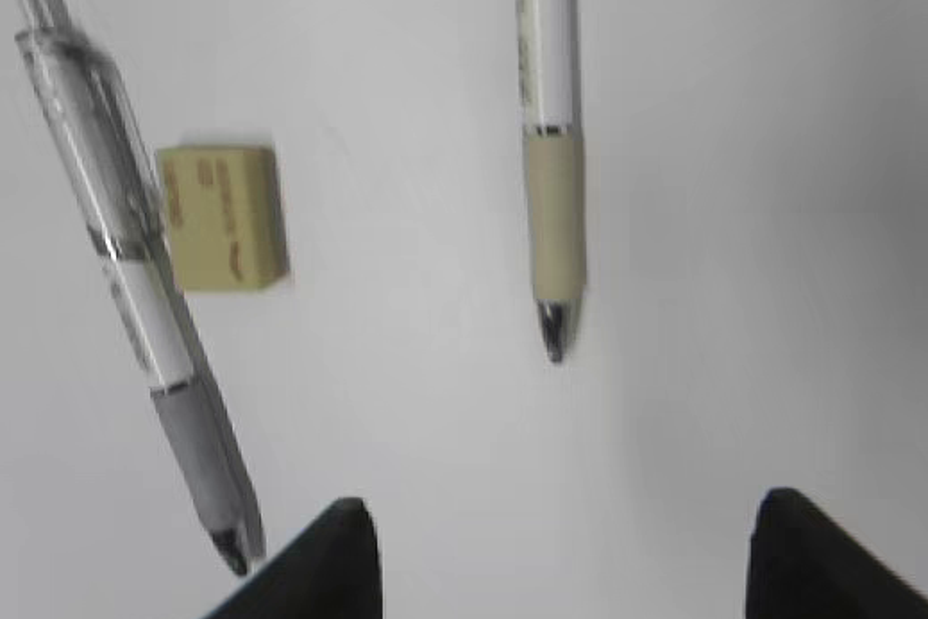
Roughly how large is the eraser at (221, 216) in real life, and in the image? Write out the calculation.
Actual size ≈ 3.1 cm
Edge pixels: (214, 148), (230, 288)
Apparent size = sqrt((230 - 214)^2 + (288 - 148)^2) = 141 px
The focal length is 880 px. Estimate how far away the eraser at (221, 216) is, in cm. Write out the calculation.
Distance = focal length * actual size / apparent size = 880 * 3.1 / 141 = 19.3 cm
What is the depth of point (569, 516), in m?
0.229
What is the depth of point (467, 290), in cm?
21.1
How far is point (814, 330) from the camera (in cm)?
21.0
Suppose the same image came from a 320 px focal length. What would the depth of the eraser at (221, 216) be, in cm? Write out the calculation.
Distance = focal length * actual size / apparent size = 320 * 3.1 / 141 = 7.0 cm
